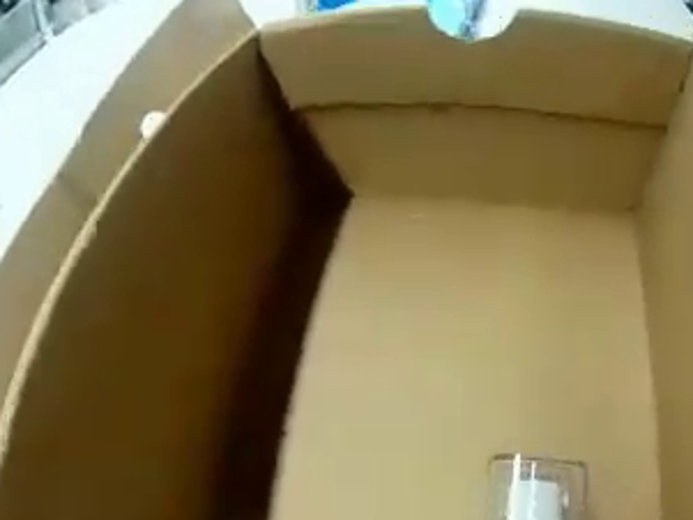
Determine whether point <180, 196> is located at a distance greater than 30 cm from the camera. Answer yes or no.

no

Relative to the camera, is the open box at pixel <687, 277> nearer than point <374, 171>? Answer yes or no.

yes

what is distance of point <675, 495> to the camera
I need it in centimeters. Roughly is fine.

10

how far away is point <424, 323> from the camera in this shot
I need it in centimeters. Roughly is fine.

17

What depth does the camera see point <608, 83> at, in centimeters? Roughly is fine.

15

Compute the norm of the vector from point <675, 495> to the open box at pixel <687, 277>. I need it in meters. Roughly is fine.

0.07

